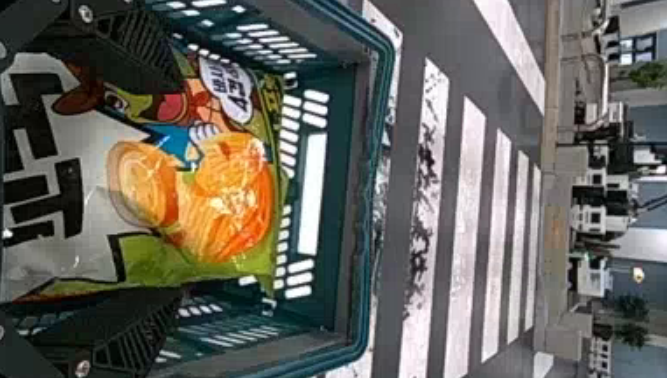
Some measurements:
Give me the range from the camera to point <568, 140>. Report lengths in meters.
6.08 meters
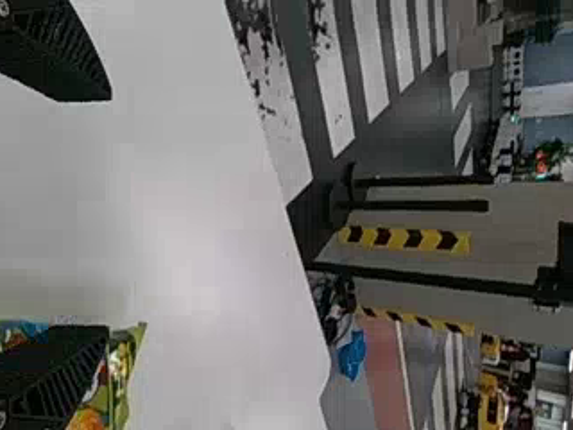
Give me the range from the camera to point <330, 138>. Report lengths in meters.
2.54 meters
